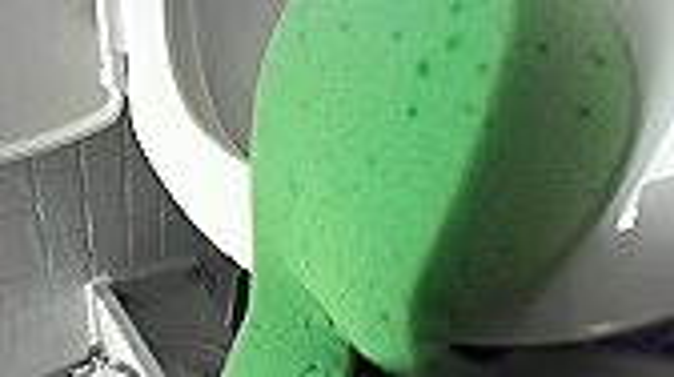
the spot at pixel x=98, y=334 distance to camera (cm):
84.8
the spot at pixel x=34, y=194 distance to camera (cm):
64.6
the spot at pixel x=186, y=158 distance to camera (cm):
32.0
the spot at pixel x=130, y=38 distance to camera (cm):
33.9
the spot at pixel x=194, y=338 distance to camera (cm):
90.5
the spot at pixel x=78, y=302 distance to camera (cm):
81.5
